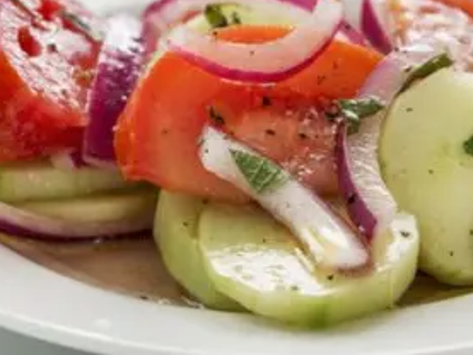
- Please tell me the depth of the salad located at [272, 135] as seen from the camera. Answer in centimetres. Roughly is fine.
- 59cm.
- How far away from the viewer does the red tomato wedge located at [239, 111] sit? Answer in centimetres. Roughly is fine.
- Depth: 59cm.
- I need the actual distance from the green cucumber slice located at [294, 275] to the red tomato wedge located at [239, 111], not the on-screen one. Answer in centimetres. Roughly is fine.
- It comes to 4cm.
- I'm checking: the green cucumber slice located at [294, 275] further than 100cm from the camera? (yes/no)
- No.
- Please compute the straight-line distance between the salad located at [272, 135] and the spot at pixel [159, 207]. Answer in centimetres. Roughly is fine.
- My estimate is 3cm.
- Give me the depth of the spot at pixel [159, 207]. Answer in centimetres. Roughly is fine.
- Approximately 60cm.
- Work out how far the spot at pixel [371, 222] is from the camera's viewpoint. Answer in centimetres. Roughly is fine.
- Close to 57cm.
